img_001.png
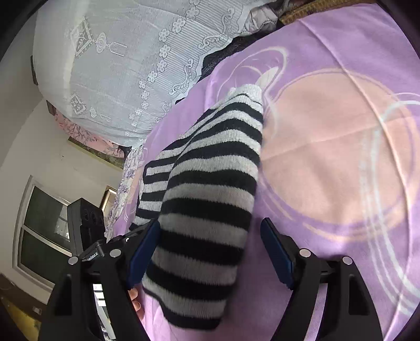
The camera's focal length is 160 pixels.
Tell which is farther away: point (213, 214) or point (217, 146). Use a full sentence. Between point (217, 146) and point (213, 214), the one that lies farther from the camera is point (217, 146).
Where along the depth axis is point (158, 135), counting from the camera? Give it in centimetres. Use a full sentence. In this image, the depth of point (158, 135) is roughly 46.7 centimetres.
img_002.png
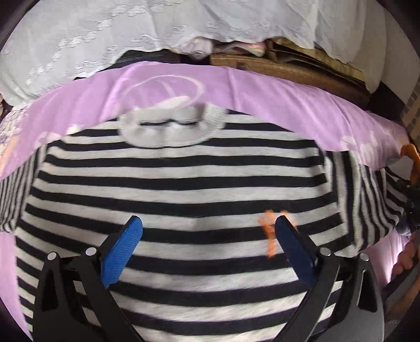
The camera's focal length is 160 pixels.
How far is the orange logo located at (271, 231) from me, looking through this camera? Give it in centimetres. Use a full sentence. The camera is separated from the orange logo located at (271, 231) by 13.2 centimetres.
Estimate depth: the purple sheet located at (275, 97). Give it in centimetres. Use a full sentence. The photo places the purple sheet located at (275, 97) at a depth of 23.2 centimetres.
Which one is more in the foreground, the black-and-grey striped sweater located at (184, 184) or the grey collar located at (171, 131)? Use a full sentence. Of the black-and-grey striped sweater located at (184, 184) and the grey collar located at (171, 131), the lower depth value goes to the black-and-grey striped sweater.
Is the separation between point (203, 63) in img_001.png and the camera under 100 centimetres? Yes.
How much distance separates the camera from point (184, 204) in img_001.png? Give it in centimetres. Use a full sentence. Looking through the camera, point (184, 204) in img_001.png is about 11.7 centimetres away.
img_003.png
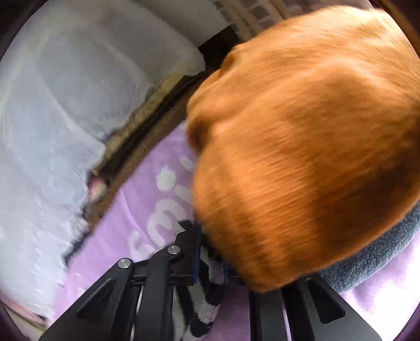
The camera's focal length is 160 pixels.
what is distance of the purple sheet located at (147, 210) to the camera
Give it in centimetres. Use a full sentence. Measured from the camera, the purple sheet located at (147, 210) is 21.3 centimetres away.
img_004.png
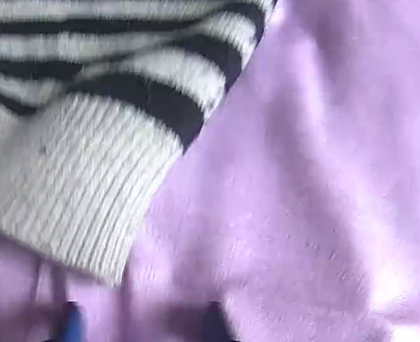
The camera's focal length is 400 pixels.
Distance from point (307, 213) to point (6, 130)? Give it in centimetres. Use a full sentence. The real-world distance between point (6, 130) and point (307, 213) is approximately 11.7 centimetres.
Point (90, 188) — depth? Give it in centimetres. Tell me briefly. The photo places point (90, 188) at a depth of 11.9 centimetres.
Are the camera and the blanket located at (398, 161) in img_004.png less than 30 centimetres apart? Yes.
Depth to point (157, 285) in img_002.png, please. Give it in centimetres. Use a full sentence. The range from the camera to point (157, 285) in img_002.png is 10.3 centimetres.
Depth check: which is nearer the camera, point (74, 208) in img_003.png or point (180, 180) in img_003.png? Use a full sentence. Of the two, point (74, 208) in img_003.png and point (180, 180) in img_003.png, the one nearest the camera is point (180, 180) in img_003.png.
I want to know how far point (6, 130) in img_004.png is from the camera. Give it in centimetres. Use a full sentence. The range from the camera to point (6, 130) in img_004.png is 14.2 centimetres.
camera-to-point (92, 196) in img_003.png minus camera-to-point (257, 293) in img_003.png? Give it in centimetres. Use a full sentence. The distance from the camera to point (92, 196) in img_003.png exceeds that to point (257, 293) in img_003.png by 37.8 centimetres.
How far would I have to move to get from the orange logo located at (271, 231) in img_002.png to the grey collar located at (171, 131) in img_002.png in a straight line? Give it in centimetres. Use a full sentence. The distance of the orange logo located at (271, 231) in img_002.png from the grey collar located at (171, 131) in img_002.png is about 16.4 centimetres.
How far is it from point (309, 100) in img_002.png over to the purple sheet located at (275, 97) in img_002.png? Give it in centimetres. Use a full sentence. The straight-line distance between point (309, 100) in img_002.png and the purple sheet located at (275, 97) in img_002.png is 7.0 centimetres.
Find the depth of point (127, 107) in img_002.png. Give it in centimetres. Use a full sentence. Relative to the camera, point (127, 107) in img_002.png sits at a depth of 23.4 centimetres.
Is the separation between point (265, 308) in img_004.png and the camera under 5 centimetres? No.
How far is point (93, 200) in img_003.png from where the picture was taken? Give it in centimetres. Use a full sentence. The camera is separated from point (93, 200) in img_003.png by 43.7 centimetres.
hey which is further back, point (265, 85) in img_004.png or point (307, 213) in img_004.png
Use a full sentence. Looking at point (265, 85) in img_004.png and point (307, 213) in img_004.png, the one further back is point (265, 85) in img_004.png.
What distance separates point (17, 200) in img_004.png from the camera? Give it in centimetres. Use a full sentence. The distance between the lens and point (17, 200) in img_004.png is 12.0 centimetres.
